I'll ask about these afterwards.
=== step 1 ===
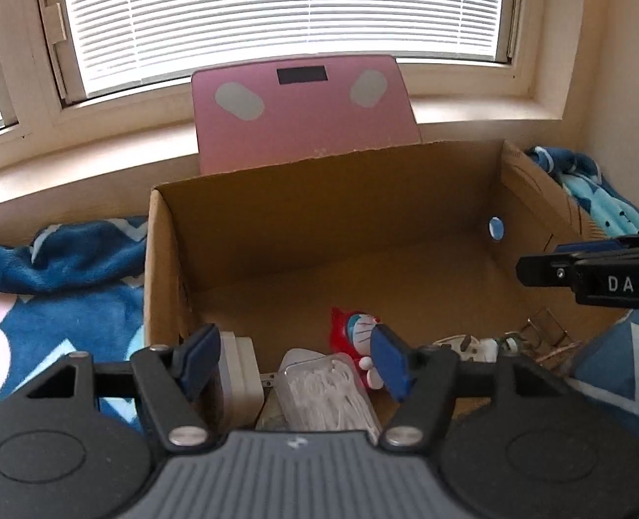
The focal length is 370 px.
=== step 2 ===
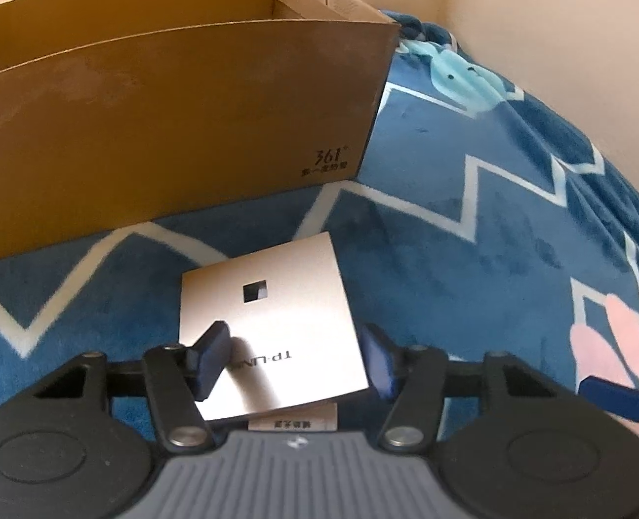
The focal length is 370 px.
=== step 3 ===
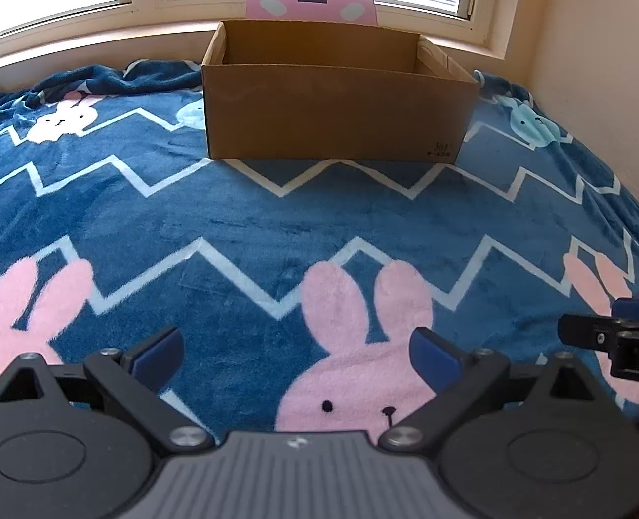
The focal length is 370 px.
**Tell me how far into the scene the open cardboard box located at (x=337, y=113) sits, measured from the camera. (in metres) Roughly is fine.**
~0.41 metres.

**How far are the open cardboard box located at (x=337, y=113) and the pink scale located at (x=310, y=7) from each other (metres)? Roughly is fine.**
~0.38 metres.

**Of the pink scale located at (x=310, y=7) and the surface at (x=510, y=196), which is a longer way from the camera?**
The pink scale located at (x=310, y=7).

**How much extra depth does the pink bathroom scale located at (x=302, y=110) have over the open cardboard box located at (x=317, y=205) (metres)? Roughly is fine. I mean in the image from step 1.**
~0.08 metres.

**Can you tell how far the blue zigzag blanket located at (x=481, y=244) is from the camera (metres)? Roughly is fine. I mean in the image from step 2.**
~0.26 metres.

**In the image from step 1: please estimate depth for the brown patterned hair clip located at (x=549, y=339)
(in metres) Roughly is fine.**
~0.31 metres.

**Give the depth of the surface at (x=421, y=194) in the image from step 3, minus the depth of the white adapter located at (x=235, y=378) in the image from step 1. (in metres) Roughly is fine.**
0.20 metres.

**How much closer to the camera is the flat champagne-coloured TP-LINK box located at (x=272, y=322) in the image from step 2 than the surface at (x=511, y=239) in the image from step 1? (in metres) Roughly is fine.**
0.20 metres.

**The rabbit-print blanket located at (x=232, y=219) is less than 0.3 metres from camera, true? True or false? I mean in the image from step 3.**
False.

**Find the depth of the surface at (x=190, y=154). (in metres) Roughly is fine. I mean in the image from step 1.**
~0.38 metres.

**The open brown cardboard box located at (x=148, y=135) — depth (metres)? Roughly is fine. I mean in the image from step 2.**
~0.17 metres.

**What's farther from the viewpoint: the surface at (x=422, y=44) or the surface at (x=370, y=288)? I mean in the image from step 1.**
The surface at (x=422, y=44).

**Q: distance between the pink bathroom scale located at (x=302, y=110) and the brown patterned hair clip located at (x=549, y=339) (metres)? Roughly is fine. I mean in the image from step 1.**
~0.36 metres.

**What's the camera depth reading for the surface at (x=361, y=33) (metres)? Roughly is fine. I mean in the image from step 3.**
~0.52 metres.

